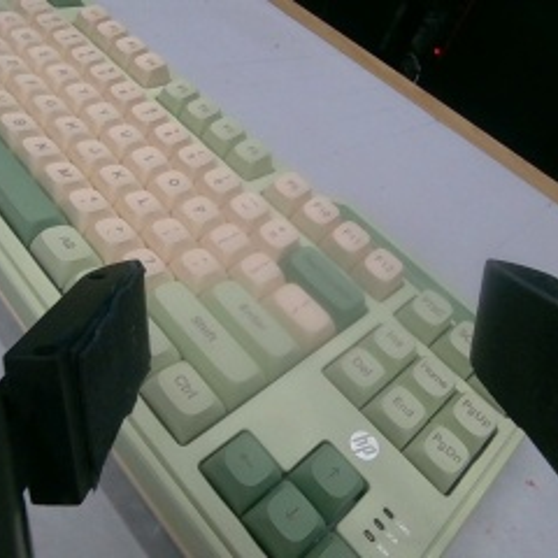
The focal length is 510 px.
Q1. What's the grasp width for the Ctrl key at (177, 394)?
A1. Close to 1.7 cm.

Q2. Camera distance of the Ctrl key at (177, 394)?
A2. It's 15.4 cm away.

